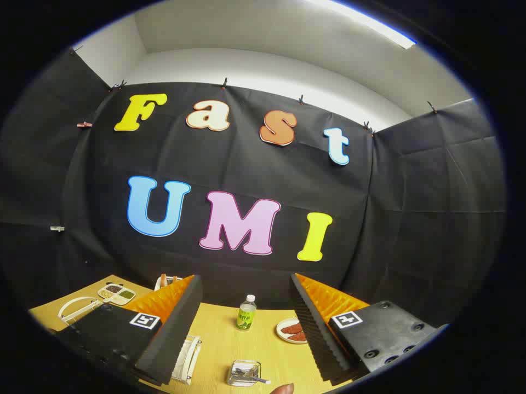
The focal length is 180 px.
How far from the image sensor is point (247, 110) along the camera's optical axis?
848 millimetres

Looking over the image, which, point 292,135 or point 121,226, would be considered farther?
point 292,135

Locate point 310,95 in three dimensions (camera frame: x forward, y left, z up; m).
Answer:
(0.982, -0.323, 0.773)

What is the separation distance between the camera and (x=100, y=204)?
0.64m

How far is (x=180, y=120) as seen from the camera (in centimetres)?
76.6

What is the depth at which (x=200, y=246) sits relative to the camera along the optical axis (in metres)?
0.74

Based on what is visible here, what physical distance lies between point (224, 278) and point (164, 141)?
809 mm

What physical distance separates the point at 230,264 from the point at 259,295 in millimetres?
245

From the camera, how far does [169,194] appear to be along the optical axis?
734mm

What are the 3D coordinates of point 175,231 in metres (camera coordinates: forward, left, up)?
(0.725, 0.393, -0.175)

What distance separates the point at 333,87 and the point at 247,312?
5.389ft

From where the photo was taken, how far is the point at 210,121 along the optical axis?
80.0 centimetres

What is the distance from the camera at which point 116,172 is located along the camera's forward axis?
26.50 inches

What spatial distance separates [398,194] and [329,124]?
625mm

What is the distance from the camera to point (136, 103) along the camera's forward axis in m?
0.71

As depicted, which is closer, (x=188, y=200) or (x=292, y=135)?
(x=188, y=200)

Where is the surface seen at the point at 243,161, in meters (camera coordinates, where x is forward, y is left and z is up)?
(0.821, 0.089, 0.190)

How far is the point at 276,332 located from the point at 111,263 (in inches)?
35.32

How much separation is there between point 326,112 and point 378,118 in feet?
1.93

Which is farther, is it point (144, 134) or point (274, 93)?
point (274, 93)

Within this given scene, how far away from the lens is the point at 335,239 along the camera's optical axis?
2.936 ft
